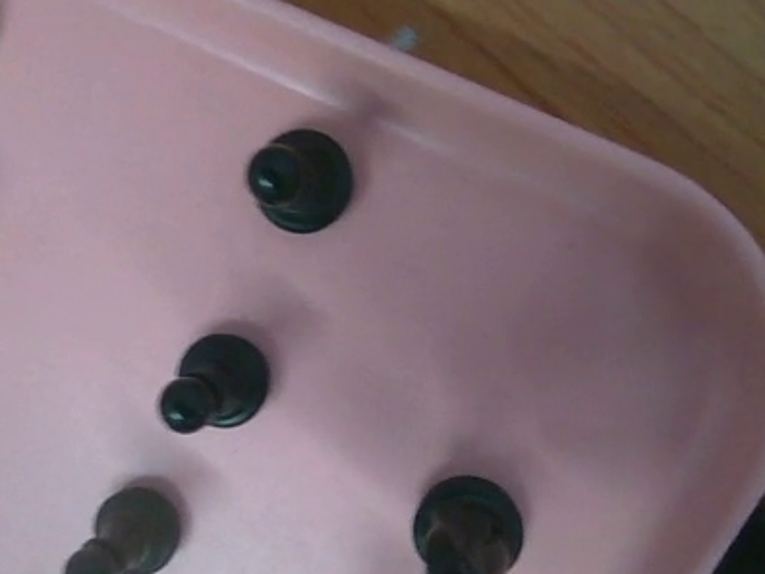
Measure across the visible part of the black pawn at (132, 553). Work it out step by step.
True size ≈ 1.3 cm
Opposite edges: (95, 531), (159, 569)
Size in the image = √((159 − 95)² + (569 − 531)²) = 74 px
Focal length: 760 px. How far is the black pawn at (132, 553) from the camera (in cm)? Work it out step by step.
Distance from the camera = focal length × true size / size in the image = 760 × 1.3 / 74 = 13.4 cm
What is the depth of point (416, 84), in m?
0.105
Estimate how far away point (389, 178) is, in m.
0.117
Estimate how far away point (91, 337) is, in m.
0.133
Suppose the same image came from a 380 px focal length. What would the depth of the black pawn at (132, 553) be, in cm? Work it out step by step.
Distance from the camera = focal length × true size / size in the image = 380 × 1.3 / 74 = 6.7 cm
